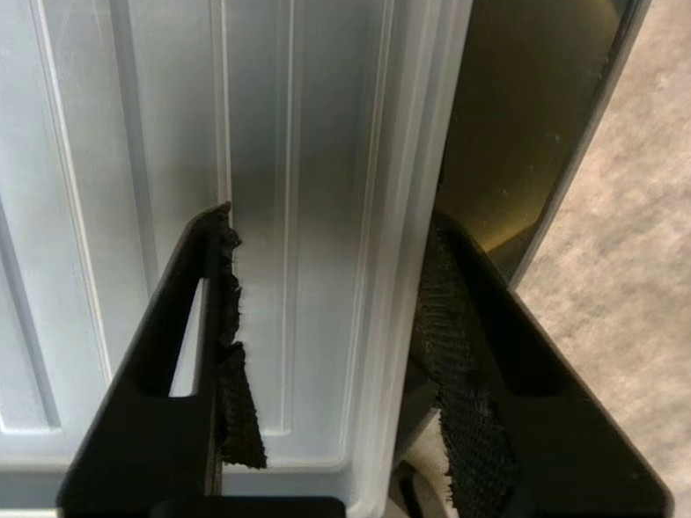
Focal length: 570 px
Input: How far does the point at (656, 370) sit from the point at (688, 211) in millimeters? Leave out the unit.
Output: 226
Input: please estimate depth for the point at (569, 297)
(in millimeters) Leave out the unit.
Output: 710
Input: I'd like the distance from the camera to the point at (656, 370). (in millimeters) Leave out the unit.
Output: 765
Input: Camera-to-point at (684, 269) range in millimeters? Leave out the unit.
Output: 684
Input: The point at (684, 269) from the point at (665, 189), distance in millimeters? Leave out the unit.
Output: 108
Input: closest to cam between the point at (672, 464) and the point at (688, 211)?
Output: point at (688, 211)
Input: Distance of the point at (665, 189) from the lens in millimeters? Leave out the unit.
Output: 631
